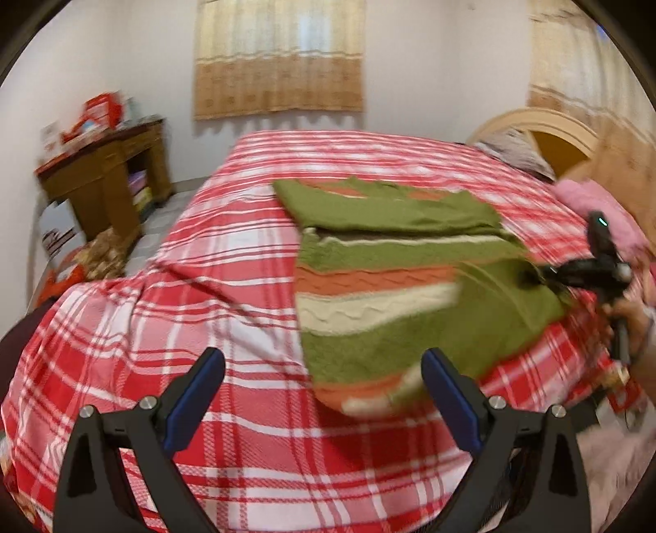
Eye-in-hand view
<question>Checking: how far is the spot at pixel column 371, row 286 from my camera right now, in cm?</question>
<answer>approximately 23.9 centimetres</answer>
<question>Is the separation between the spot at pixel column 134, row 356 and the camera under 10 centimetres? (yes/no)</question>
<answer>no</answer>
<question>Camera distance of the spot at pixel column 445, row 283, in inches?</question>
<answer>approximately 9.9 inches</answer>
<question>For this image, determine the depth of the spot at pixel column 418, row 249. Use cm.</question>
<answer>approximately 29.6 centimetres</answer>
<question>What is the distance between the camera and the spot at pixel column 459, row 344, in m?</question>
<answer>approximately 0.194 metres</answer>
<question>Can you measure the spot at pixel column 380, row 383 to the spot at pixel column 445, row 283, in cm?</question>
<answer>approximately 14.3 centimetres</answer>
